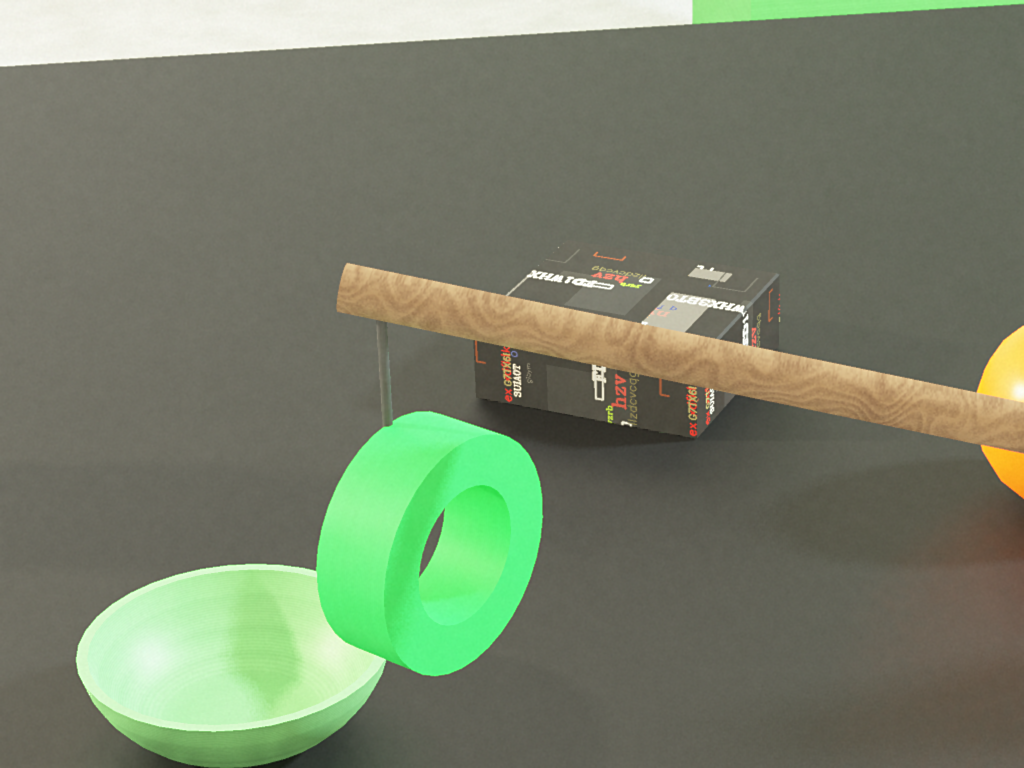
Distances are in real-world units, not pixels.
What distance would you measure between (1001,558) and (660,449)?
0.128 meters

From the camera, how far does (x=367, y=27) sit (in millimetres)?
3254

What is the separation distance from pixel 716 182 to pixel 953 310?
0.150 meters

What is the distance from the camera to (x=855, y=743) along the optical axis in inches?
30.74

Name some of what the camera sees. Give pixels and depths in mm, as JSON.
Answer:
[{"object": "bowl", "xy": [225, 666], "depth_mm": 818}, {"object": "box", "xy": [637, 299], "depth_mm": 977}]

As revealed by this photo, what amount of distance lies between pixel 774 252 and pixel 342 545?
1.654ft

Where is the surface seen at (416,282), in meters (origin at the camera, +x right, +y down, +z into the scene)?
(-0.020, -0.021, 0.596)

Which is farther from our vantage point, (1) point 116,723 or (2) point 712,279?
(2) point 712,279

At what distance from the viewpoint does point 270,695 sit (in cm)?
80.6

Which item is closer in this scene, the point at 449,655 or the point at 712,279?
the point at 449,655

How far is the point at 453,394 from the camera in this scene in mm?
981

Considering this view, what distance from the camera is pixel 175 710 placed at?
0.800 m

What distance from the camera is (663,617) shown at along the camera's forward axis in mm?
844

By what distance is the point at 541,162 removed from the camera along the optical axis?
3.837 feet

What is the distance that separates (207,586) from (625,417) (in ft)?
0.616

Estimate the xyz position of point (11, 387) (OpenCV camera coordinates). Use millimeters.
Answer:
(-177, 1, 998)

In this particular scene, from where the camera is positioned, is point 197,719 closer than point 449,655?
No

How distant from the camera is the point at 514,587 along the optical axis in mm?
635
